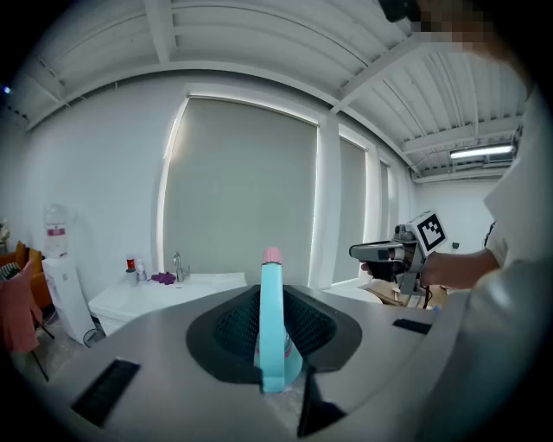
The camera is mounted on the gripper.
<question>Is point [273, 281] nearer to the camera than point [273, 173], or the other way round?</question>
<answer>point [273, 281]</answer>
<question>Is point [166, 140] nearer to the camera than point [358, 131], or the other way round?</question>
<answer>point [166, 140]</answer>
<question>Is point [236, 268] nearer to the camera than point [356, 195], or the other way round?</question>
<answer>point [236, 268]</answer>
<question>Report the point-to-point distance between point [273, 281] and point [166, 140]. Give it in cm.</question>
<answer>139.0 cm</answer>
<question>Need depth of point [224, 258] from the camera. Give it in cm.</question>
<answer>111.7 cm</answer>
<question>Kindly provide the distance between point [236, 268] and point [224, 258]. Give it in cm.</question>
<answer>14.6 cm</answer>
